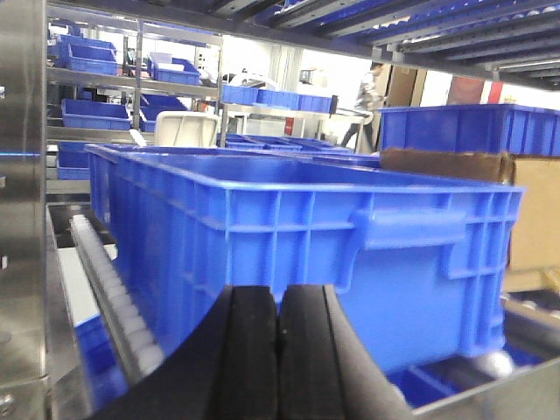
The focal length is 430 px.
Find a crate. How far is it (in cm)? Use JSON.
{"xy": [411, 247], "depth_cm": 36.0}
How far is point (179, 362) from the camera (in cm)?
8.0
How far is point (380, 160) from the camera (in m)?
0.899
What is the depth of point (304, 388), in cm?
7.4
